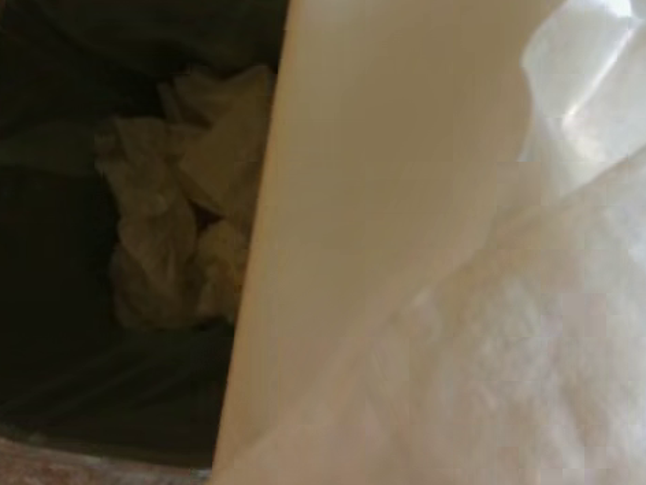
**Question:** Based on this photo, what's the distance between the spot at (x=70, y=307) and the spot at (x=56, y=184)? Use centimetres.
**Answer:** About 12.2 centimetres.

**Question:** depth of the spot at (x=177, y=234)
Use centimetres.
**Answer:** The depth is 77.9 centimetres.

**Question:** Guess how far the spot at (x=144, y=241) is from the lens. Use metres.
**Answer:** Roughly 0.742 metres.

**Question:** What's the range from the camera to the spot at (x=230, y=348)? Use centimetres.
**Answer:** Roughly 77.0 centimetres.

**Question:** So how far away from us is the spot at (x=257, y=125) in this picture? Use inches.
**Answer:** It's about 30.2 inches away.

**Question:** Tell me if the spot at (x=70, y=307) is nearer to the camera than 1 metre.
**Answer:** yes

